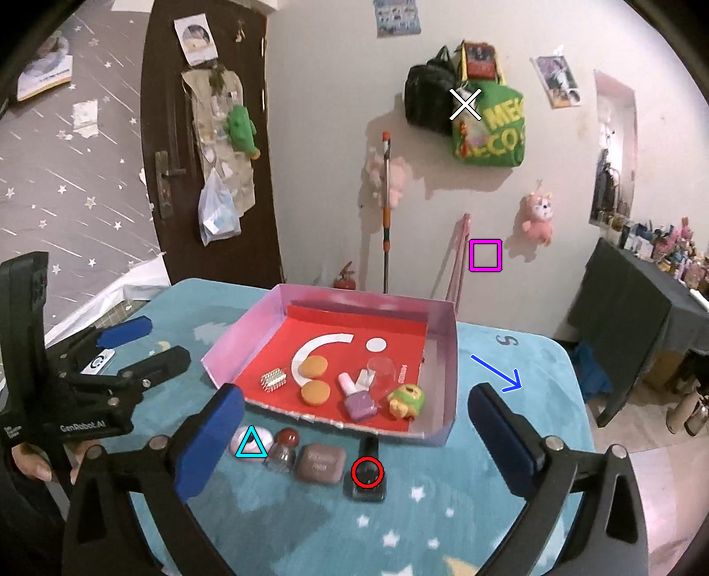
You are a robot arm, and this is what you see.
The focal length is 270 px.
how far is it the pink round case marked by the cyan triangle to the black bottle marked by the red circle About 13.4 centimetres.
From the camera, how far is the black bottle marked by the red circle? About 23.9 centimetres.
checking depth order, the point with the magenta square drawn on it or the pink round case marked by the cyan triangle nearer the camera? The pink round case marked by the cyan triangle.
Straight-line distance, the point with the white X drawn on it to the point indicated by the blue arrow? About 97.0 centimetres.
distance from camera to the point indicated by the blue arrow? About 33.7 centimetres.
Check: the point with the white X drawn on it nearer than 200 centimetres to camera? Yes.
